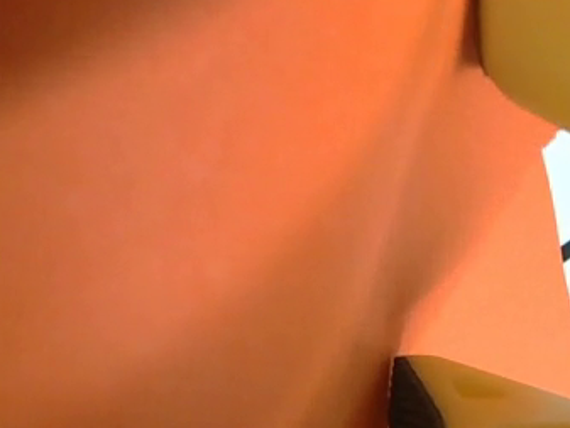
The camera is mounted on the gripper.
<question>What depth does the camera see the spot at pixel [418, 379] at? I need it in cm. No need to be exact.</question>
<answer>9 centimetres</answer>
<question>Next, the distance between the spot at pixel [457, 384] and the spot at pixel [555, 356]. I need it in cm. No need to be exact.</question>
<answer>7 centimetres</answer>
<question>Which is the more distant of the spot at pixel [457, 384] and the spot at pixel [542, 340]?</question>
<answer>the spot at pixel [542, 340]</answer>
